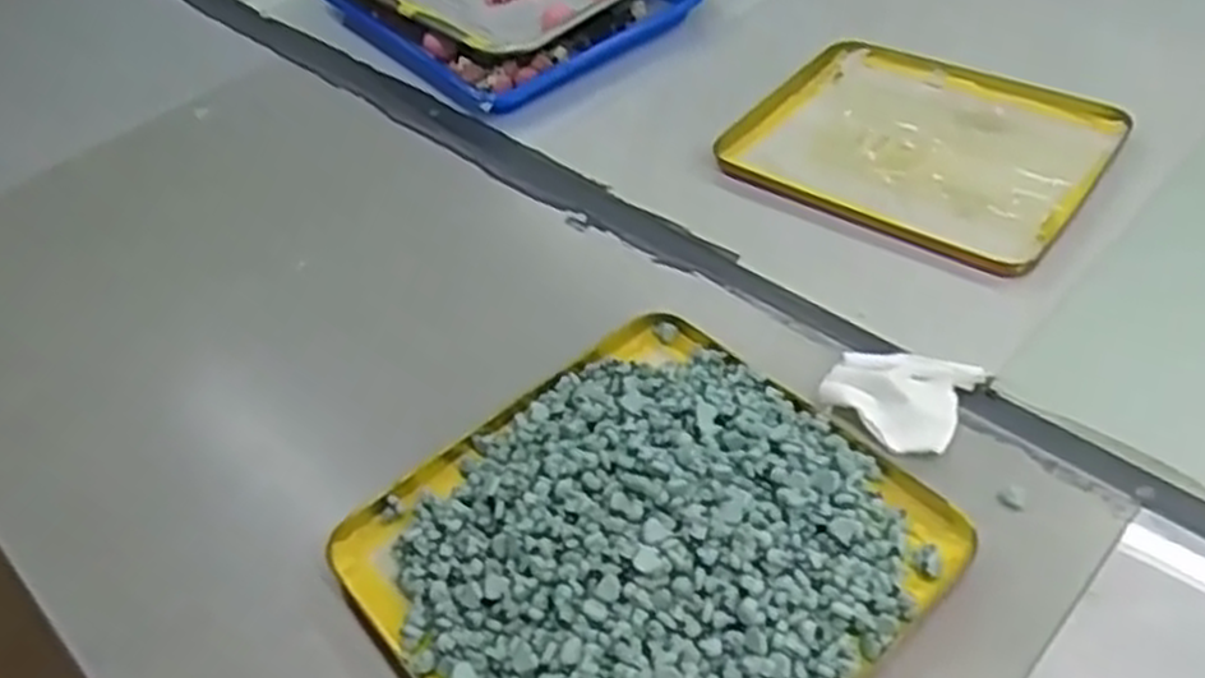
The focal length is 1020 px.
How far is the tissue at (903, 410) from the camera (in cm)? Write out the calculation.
Edges: (818, 388), (958, 415)
True size: about 7.9 cm
Size in the image = sqrt((958 - 818)^2 + (415 - 388)^2) = 143 px
Distance from the camera = focal length * true size / size in the image = 1020 * 7.9 / 143 = 56.3 cm
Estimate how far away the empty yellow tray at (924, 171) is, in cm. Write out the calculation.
Edges: (716, 158), (1133, 121)
True size: about 30.9 cm
Size in the image = sqrt((1133 - 716)^2 + (158 - 121)^2) = 419 px
Distance from the camera = focal length * true size / size in the image = 1020 * 30.9 / 419 = 75.2 cm
